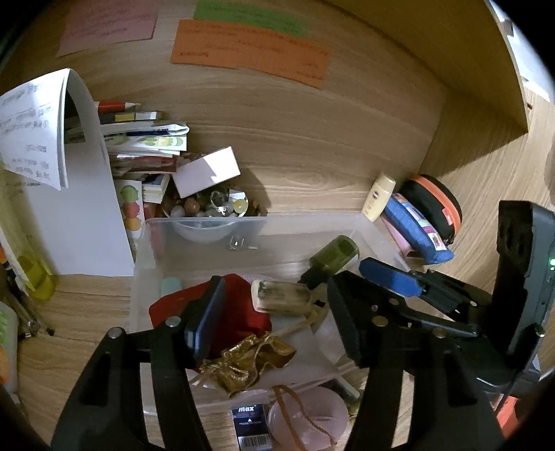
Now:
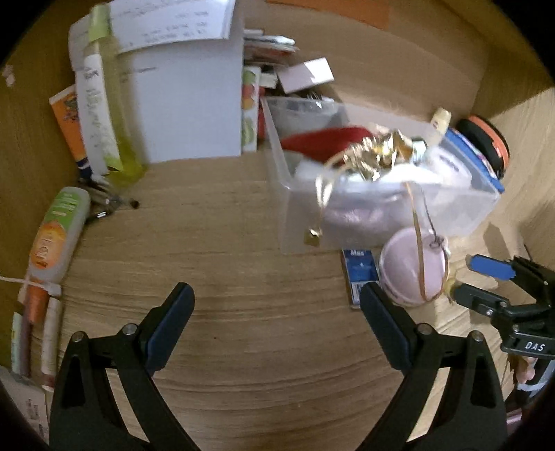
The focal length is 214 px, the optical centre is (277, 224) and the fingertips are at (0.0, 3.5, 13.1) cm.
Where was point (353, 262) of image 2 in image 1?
[240, 419]
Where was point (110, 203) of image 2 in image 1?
[31, 326]
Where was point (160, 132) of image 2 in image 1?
[59, 249]
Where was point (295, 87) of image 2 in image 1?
[192, 190]
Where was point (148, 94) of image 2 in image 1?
[40, 211]
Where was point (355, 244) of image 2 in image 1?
[243, 404]
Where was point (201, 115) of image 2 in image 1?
[89, 237]
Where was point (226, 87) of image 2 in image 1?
[104, 212]
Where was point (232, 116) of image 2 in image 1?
[118, 239]
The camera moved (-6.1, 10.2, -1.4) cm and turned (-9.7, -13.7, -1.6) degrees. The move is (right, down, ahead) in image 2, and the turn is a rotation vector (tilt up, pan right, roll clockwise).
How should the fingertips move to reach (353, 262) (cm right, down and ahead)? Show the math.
Match in image 1: (240, 419)
Lens distortion: too large to triangulate
Depth by eye: about 15.8 cm
Right of the camera: about 5.9 cm
Down from the camera: about 2.9 cm
From the fingertips = (right, down, depth) - fingertips = (5.9, 2.9, 15.8) - (0.0, 3.5, 13.1) = (5.9, -0.6, 2.7) cm
Between the fingers? no
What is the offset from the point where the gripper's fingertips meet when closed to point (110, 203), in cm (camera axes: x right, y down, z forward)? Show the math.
Match in image 1: (31, 326)
Lens distortion: too large to triangulate
Depth by eye: about 17.1 cm
Right of the camera: about -17.4 cm
Down from the camera: about -2.2 cm
From the fingertips = (right, down, depth) - fingertips = (-17.4, -2.2, 17.1) - (0.0, 3.5, 13.1) = (-17.4, -5.7, 4.0) cm
Between the fingers? no
